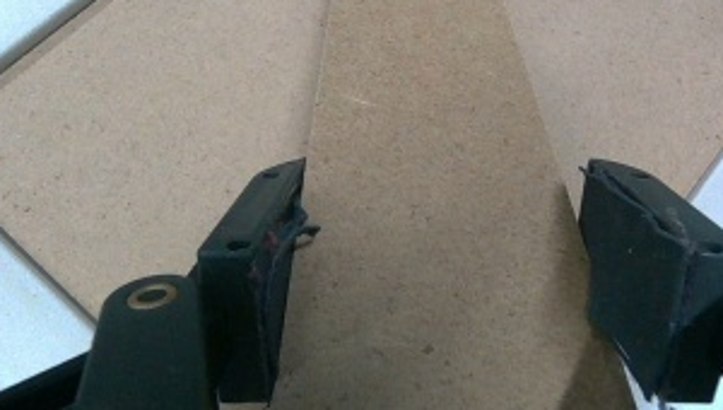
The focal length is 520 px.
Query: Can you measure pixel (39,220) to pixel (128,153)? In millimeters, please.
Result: roughly 30 millimeters
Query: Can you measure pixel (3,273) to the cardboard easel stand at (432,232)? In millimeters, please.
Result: roughly 122 millimeters
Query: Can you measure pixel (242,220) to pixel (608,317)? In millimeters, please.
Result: roughly 61 millimeters
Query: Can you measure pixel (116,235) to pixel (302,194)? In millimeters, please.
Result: roughly 81 millimeters
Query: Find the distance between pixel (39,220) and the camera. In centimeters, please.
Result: roughly 15.3 centimeters
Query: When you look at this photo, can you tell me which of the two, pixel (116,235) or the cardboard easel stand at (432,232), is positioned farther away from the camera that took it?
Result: pixel (116,235)
